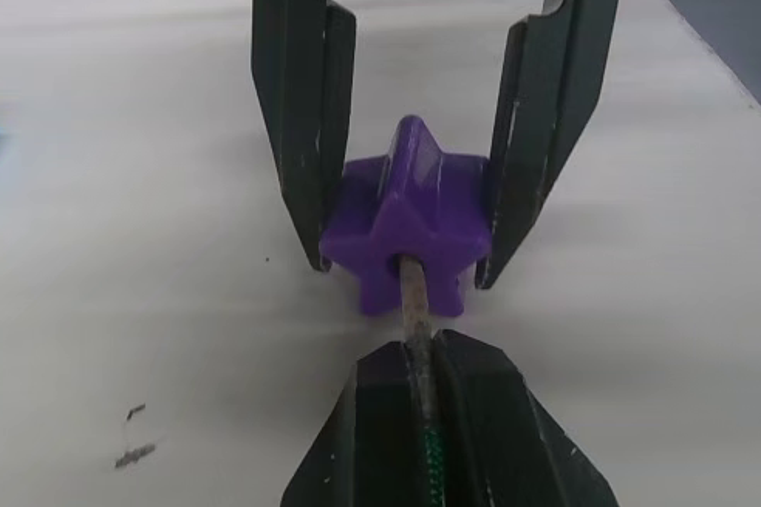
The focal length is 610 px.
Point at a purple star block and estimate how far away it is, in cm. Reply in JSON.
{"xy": [410, 201], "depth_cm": 10.6}
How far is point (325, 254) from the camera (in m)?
0.116
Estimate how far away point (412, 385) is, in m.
0.076
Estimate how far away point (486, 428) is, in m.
0.069
